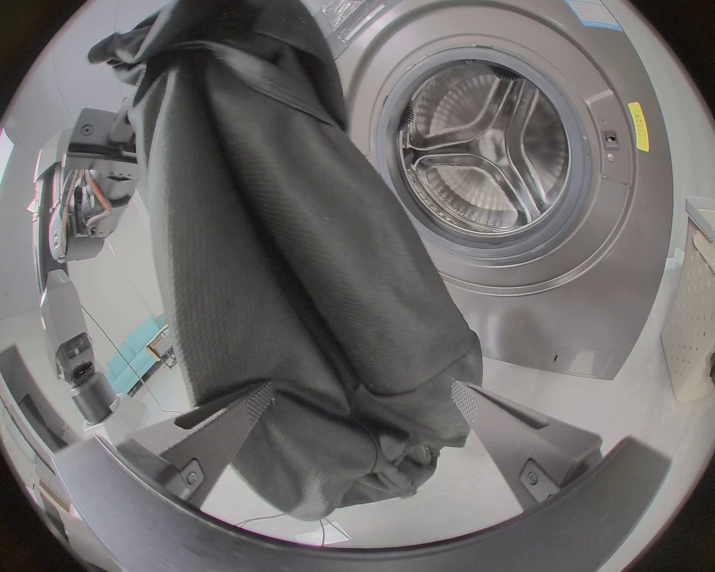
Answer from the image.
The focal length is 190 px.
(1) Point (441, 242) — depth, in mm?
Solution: 343 millimetres
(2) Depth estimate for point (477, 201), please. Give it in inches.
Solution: 19.0 inches
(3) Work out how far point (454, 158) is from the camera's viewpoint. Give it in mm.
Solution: 449 millimetres
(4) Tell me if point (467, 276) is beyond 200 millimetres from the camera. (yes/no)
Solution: Yes
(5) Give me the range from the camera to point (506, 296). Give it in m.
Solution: 0.301 metres
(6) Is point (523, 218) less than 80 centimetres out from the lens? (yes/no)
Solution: Yes
